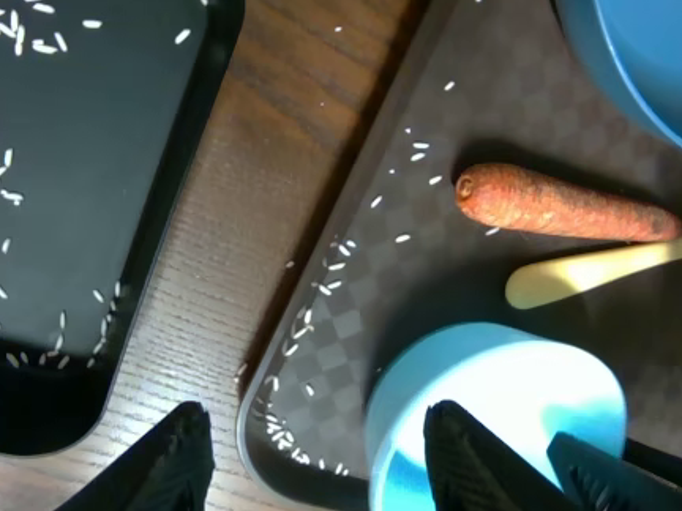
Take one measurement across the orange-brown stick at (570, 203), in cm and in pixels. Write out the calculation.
True size ≈ 2.1 cm
Endpoints: (565, 235), (574, 185)
Size in pixels = √((574 − 565)² + (235 − 185)²) = 51 px
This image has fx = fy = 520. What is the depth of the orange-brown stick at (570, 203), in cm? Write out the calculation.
Depth = focal length × true size / size in pixels = 520 × 2.1 / 51 = 21.4 cm
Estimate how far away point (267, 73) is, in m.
0.20
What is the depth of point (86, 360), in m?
0.21
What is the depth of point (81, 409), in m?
0.20
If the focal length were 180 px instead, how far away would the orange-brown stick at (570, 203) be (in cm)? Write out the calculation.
Depth = focal length × true size / size in pixels = 180 × 2.1 / 51 = 7.4 cm
